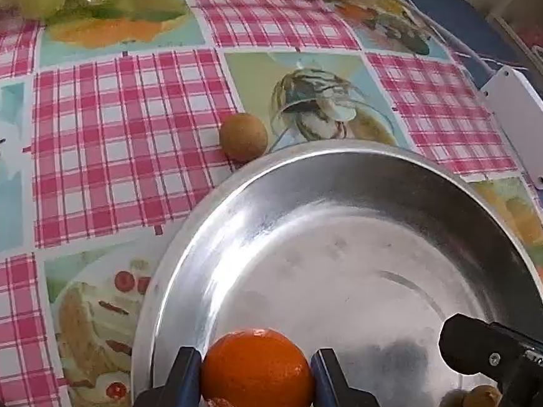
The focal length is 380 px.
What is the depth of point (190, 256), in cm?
15.0
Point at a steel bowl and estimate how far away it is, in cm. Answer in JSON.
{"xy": [346, 247], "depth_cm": 20.3}
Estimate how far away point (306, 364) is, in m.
0.118
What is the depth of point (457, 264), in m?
0.214
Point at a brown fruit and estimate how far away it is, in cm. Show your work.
Position in the image: (243, 134)
Edges: (221, 146), (265, 128)
Size in pixels = √((265 - 221)² + (146 - 128)²) = 48 px
Actual size ≈ 2.5 cm
Depth = focal length · actual size / size in pixels = 380 · 2.5 / 48 = 19.8 cm
